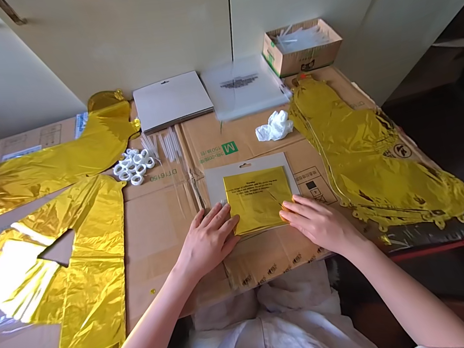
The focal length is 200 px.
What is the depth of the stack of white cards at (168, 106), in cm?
55.8
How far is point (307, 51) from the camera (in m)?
0.558
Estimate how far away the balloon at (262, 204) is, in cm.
42.9
